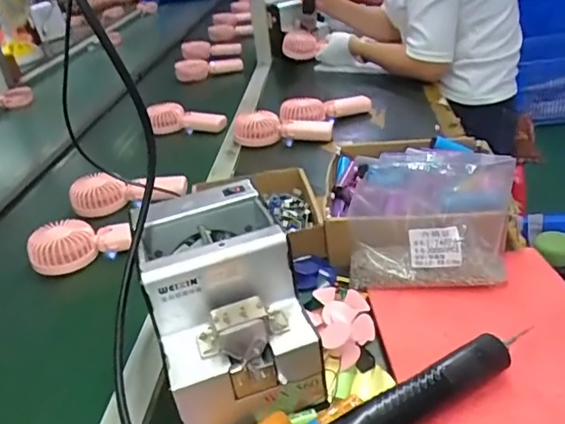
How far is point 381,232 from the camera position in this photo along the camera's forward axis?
1.942 ft

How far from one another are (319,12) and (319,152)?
661mm

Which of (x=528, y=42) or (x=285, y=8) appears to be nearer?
(x=285, y=8)

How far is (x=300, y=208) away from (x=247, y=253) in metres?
0.288

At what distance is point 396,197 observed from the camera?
628mm

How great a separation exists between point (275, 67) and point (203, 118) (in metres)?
0.371

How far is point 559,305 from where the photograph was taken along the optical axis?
50.5cm

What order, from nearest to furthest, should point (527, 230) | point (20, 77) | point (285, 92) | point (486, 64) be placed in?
point (527, 230), point (486, 64), point (285, 92), point (20, 77)

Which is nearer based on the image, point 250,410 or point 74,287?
point 250,410

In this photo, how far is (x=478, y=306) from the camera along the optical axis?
1.702 ft

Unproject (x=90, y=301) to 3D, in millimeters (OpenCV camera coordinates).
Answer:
(-259, 121, 713)

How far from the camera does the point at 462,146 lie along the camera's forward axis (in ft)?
2.366

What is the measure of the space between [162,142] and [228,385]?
786 mm

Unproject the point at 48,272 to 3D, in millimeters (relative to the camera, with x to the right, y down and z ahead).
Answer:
(-305, 80, 691)

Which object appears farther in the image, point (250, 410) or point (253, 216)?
point (253, 216)

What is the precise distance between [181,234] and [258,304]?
0.113 meters

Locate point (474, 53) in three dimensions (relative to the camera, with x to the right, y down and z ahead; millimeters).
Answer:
(381, -315, 1051)

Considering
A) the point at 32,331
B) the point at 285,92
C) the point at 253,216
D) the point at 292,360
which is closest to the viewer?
the point at 292,360

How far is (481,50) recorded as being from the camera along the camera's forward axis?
104.4cm

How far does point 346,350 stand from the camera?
49.1cm

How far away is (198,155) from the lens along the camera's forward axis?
1.122 meters

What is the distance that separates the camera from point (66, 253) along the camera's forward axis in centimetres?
68.9

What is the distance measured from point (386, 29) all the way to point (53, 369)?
3.581ft
